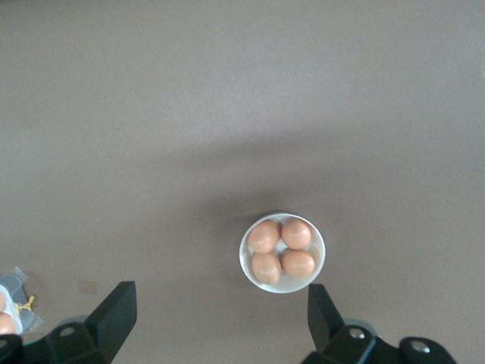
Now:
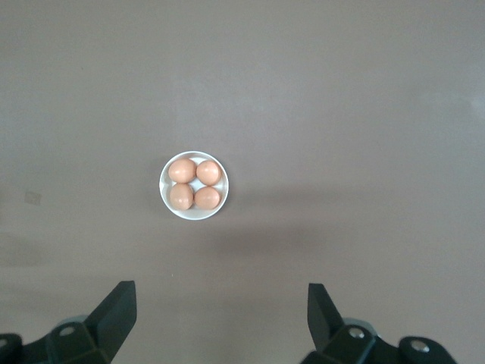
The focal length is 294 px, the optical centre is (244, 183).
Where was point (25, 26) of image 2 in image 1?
[43, 90]
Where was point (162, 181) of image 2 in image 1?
[242, 253]
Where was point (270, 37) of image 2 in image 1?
[349, 51]
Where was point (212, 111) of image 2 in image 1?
[286, 156]
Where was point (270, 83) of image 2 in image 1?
[355, 109]
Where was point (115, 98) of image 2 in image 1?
[165, 159]
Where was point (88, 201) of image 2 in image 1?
[151, 281]
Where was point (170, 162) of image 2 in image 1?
[249, 231]
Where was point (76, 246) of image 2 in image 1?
[147, 332]
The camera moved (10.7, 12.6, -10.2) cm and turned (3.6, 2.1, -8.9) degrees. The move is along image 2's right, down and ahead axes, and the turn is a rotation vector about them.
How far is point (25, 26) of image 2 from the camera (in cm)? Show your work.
Same point in image 1: (43, 90)
Lens distortion: small
Without the rotation = (43, 90) rotated by (-3.6, -2.1, 8.9) degrees = (47, 77)
Parallax in y = 77 − 26 = 51 px
Pixels from centre = 77 − 183 = -106 px
Depth = (focal length × move down − pixels from centre × move ahead) ÷ parallax = (294 × 12.6 − (-106) × (-10.2)) ÷ 51 = (3704.4 − 1081.2) ÷ 51 = 2623.2 ÷ 51 = 51.4 cm
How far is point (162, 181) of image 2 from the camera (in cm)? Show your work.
Same point in image 1: (242, 253)
Lens distortion: small
Without the rotation = (242, 253) rotated by (-3.6, -2.1, 8.9) degrees = (219, 271)
Parallax in y = 271 − 181 = 90 px
Pixels from centre = 271 − 183 = 88 px
Depth = (focal length × move down − pixels from centre × move ahead) ÷ parallax = (294 × 12.6 − 88 × (-10.2)) ÷ 90 = (3704.4 − (-897.6)) ÷ 90 = 4602 ÷ 90 = 51.1 cm
